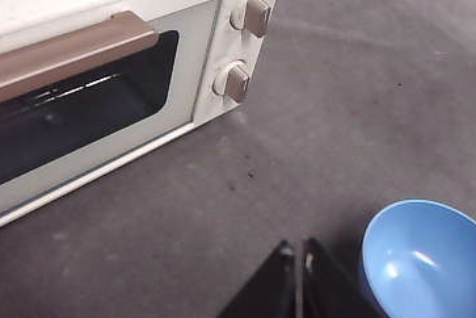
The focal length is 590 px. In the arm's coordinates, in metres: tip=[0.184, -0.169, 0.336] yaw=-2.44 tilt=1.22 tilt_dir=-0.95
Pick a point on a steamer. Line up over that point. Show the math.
Steamer: at (41, 21)
Where the gripper would land: below the picture
Error right in the picture ≈ -0.121 m
Error up in the picture ≈ 0.193 m
Picture right, in the arm's axes = (cos(yaw), sin(yaw)) = (cos(-2.44), sin(-2.44)) = (-0.764, -0.645)
Picture up, in the arm's axes = (-sin(yaw), cos(yaw)) = (0.645, -0.764)
Move = error right × picture right + error up × picture up = -0.121 × (-0.764, -0.645) + 0.193 × (0.645, -0.764) = (0.217, -0.069) m
Goal = tip + move = (0.184, -0.169) + (0.217, -0.069) = (0.401, -0.238) m
Length of the move = √(0.217² + (-0.069)²) = 0.228 m
Lined up already (within 0.02 m)? 0.228 ≥ 0.02, so no
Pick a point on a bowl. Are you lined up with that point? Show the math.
Bowl: at (443, 279)
Where the gripper would land: below the picture
Error right in the picture ≈ 0.198 m
Error up in the picture ≈ 0.216 m
Picture right, in the arm's axes = (cos(yaw), sin(yaw)) = (cos(-2.44), sin(-2.44)) = (-0.764, -0.645)
Picture up, in the arm's axes = (-sin(yaw), cos(yaw)) = (0.645, -0.764)
Move = error right × picture right + error up × picture up = 0.198 × (-0.764, -0.645) + 0.216 × (0.645, -0.764) = (-0.012, -0.293) m
Goal = tip + move = (0.184, -0.169) + (-0.012, -0.293) = (0.172, -0.462) m
Length of the move = √((-0.012)² + (-0.293)²) = 0.293 m
Lined up (within 0.02 m)? 0.293 ≥ 0.02, so no
